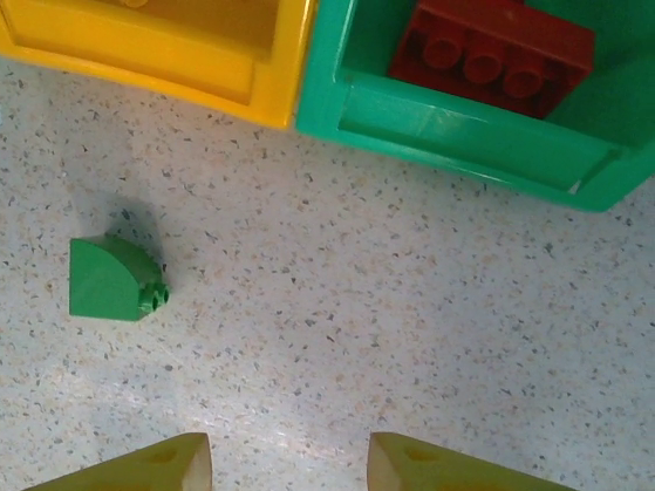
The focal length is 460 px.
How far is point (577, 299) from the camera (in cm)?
20.4
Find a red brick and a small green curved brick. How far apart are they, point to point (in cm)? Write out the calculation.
Red brick: at (491, 53), depth ≈ 16.0 cm
Small green curved brick: at (114, 282), depth ≈ 18.2 cm
Offset across the image ≈ 16.2 cm
Depth offset = 18.2 - 16.0 = 2.2 cm
Straight-line distance = sqrt(offset across the image^2 + depth offset^2) = sqrt(16.2^2 + 2.2^2) = 16.3 cm
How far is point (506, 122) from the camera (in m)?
0.15
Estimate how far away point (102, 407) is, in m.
0.23
